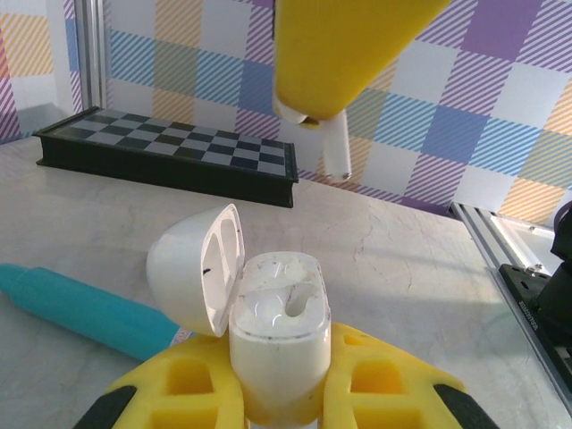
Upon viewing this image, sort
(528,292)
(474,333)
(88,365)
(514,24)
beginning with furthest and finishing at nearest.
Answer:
(514,24)
(528,292)
(474,333)
(88,365)

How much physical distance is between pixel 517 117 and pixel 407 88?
0.19 m

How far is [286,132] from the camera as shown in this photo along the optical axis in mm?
674

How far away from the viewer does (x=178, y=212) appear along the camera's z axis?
43.8 centimetres

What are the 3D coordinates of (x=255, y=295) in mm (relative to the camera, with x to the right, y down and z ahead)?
(-5, 17, 74)

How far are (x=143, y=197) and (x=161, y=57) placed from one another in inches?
13.86

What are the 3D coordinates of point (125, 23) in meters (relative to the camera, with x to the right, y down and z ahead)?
(-0.289, -0.357, 0.647)

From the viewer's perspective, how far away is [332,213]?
51.9cm

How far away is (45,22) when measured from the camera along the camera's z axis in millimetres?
572

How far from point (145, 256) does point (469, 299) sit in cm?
35.5

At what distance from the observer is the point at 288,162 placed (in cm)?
55.1

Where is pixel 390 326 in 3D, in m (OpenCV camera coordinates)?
(0.103, 0.104, 0.329)

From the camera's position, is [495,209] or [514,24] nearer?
[514,24]

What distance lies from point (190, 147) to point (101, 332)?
340mm

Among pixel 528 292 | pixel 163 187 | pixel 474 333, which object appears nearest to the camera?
pixel 474 333

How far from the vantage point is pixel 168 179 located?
487 millimetres

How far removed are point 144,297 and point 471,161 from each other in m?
0.59

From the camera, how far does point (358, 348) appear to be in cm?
7.2

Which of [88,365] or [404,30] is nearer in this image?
[404,30]

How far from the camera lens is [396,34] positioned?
0.06 m

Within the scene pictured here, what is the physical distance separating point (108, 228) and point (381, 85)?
48.8 cm

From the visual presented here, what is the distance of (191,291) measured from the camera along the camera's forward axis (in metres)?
0.06

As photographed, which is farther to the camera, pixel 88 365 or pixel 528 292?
pixel 528 292
